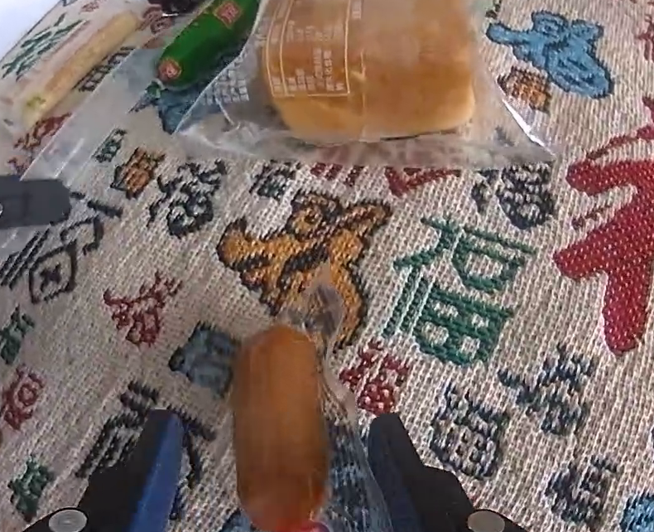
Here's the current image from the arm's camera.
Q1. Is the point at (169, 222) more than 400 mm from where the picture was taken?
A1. No

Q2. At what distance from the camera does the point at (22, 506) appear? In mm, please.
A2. 142

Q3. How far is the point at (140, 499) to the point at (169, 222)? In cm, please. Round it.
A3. 13

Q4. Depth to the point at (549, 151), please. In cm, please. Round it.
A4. 18

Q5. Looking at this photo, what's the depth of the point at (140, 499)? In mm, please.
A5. 77

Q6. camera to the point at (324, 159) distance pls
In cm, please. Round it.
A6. 19

